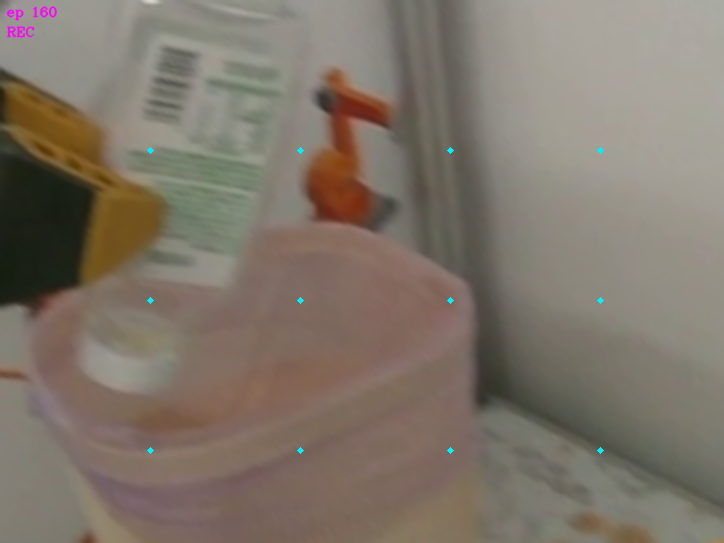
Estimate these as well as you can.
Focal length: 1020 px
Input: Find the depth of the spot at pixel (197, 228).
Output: 37.6 cm.
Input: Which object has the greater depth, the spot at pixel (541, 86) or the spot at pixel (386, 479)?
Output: The spot at pixel (541, 86).
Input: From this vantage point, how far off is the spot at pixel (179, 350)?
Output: 40.6 cm.
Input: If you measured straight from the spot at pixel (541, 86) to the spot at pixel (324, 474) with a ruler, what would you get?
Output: 49.3 cm.
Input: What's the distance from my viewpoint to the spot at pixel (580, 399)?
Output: 101.9 cm.
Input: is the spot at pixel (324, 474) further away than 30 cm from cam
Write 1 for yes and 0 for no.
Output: 1
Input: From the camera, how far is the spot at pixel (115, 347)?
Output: 39.4 cm.
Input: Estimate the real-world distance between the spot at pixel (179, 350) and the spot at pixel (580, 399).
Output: 68.4 cm.
